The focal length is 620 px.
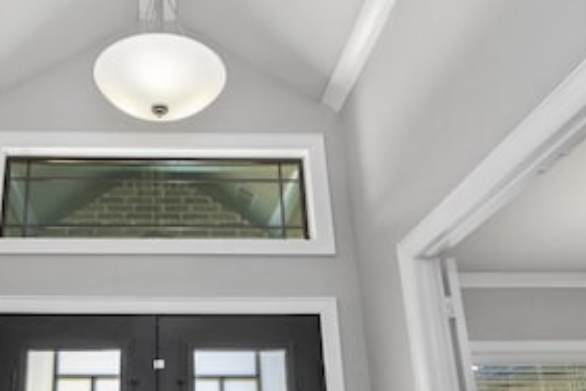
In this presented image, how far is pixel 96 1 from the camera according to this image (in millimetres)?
3178

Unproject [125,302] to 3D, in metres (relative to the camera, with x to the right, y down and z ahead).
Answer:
(-0.79, 0.51, 2.81)

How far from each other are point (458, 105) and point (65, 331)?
188 centimetres

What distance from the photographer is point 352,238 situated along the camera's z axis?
10.5ft

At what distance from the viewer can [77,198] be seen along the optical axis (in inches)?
122

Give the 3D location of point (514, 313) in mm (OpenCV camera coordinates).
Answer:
(1505, 851, 4638)

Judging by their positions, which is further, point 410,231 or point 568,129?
point 410,231

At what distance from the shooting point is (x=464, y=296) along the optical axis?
4.61m

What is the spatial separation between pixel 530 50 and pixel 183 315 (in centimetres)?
175

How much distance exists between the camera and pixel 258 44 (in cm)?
342

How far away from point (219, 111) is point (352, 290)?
1.19 metres

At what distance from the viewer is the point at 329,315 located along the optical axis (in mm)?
2985

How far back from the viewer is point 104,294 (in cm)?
281

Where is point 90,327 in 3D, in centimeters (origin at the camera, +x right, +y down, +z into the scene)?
(-95, 62, 273)

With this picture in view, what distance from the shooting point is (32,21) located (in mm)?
2994

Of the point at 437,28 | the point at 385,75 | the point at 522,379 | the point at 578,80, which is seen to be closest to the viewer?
the point at 578,80

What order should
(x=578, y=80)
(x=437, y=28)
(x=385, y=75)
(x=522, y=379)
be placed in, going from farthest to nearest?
(x=522, y=379), (x=385, y=75), (x=437, y=28), (x=578, y=80)

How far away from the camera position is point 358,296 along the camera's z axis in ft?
10.1

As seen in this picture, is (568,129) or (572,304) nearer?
(568,129)

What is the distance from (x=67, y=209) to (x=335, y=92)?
4.97 feet

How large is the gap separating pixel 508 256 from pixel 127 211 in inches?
103

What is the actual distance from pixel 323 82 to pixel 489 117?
1.44m

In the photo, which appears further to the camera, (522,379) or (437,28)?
(522,379)
